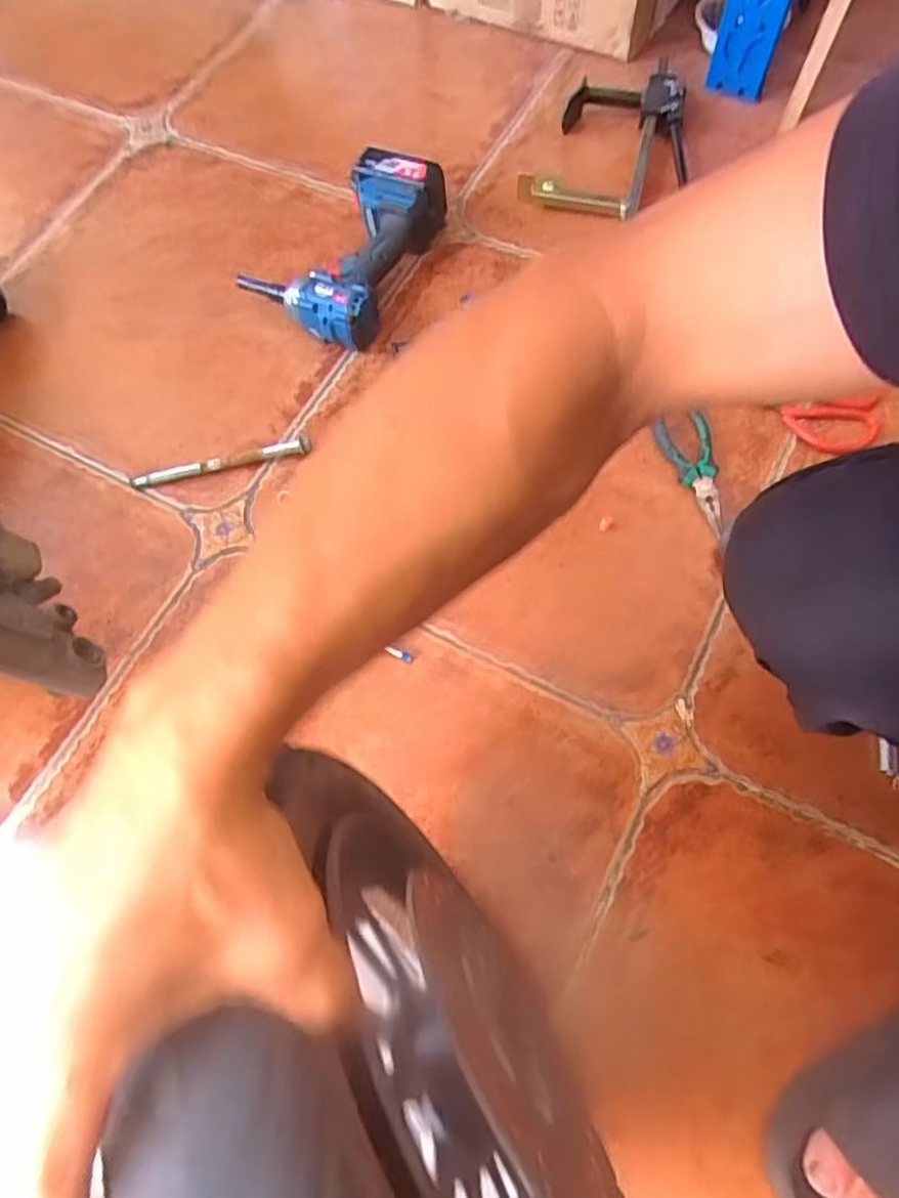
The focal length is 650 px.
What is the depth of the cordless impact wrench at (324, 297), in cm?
77.5
